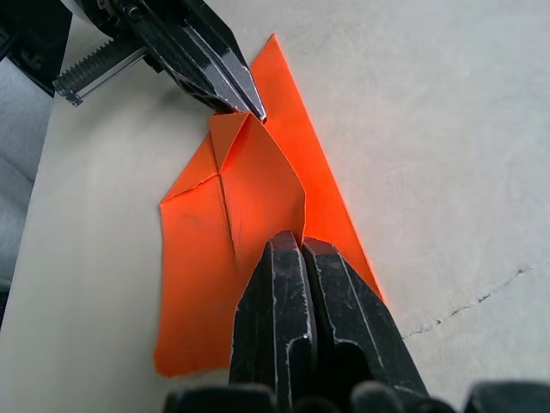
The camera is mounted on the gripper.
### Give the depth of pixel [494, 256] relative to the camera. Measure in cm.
8.9cm

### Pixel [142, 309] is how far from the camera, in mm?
127mm

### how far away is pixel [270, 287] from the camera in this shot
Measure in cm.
6.8cm

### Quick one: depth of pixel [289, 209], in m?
0.114m

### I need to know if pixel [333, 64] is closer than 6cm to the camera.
no

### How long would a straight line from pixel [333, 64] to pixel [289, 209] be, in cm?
7.0cm

